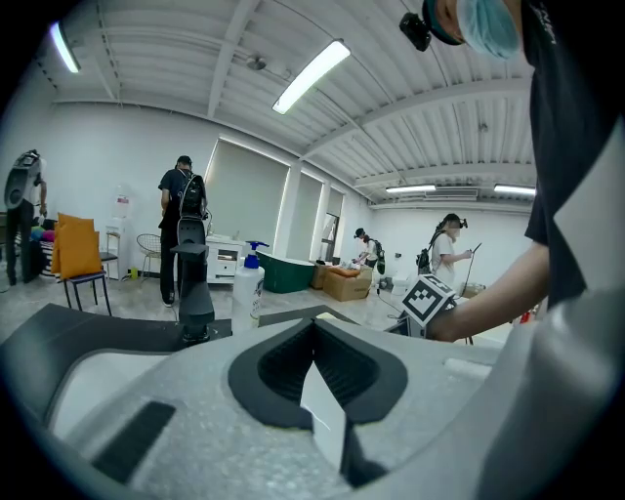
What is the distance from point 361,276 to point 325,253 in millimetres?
1734

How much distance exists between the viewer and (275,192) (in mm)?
3014

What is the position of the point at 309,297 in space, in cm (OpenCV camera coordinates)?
(-6.8, 91.5, 256.6)

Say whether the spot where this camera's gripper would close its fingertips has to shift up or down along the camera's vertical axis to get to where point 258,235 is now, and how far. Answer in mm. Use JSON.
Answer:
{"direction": "up", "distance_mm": 272}

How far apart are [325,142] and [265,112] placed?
1165mm

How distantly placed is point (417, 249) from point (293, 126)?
4.216 meters

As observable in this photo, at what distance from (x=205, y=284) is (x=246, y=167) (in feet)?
9.961

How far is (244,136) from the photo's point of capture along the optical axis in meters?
2.315

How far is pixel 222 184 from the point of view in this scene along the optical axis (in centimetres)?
230.5

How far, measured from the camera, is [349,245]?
442.4cm

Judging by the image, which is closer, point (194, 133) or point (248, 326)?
point (248, 326)

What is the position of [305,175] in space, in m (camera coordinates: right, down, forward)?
(-0.188, -1.741, 3.386)

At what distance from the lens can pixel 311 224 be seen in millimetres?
3681

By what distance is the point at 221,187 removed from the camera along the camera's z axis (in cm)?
230.0

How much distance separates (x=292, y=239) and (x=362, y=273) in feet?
5.638

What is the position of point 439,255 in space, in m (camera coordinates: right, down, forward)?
(1.275, 0.089, 1.213)

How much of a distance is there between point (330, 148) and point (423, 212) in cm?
308.7

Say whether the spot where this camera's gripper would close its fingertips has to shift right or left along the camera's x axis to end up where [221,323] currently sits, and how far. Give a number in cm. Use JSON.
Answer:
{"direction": "left", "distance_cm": 21.7}

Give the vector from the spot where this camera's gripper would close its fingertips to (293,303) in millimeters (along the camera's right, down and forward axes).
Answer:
(-312, 834, 2100)

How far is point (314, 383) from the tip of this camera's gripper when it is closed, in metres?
0.202

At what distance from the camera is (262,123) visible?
2.159 meters

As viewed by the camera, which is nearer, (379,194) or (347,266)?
(347,266)

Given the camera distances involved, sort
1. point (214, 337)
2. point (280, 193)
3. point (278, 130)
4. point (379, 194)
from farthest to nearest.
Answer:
point (379, 194) → point (280, 193) → point (278, 130) → point (214, 337)

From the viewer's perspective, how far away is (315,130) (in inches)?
89.19

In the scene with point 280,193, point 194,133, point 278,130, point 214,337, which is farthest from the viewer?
point 280,193

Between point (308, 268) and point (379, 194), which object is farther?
point (379, 194)

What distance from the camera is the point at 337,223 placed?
4418mm
